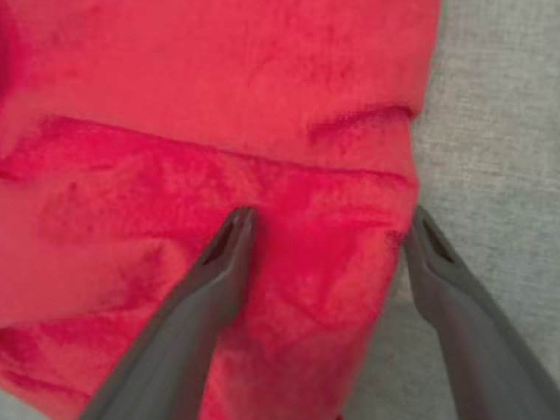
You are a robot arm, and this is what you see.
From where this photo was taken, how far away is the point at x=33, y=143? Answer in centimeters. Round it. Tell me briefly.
Around 13 centimetres.
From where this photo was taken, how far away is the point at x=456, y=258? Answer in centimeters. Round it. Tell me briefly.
Around 8 centimetres.
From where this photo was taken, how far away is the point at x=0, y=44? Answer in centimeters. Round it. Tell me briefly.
Around 12 centimetres.
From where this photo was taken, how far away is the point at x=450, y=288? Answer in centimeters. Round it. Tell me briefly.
Around 8 centimetres.
